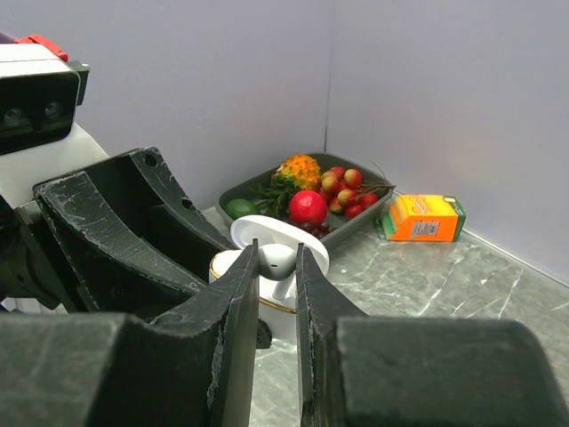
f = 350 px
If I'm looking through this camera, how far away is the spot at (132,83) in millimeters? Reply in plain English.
Maybe 604 millimetres.
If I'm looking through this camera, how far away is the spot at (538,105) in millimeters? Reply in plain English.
Maybe 576 millimetres.
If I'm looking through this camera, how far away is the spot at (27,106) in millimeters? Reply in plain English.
Maybe 155 millimetres.
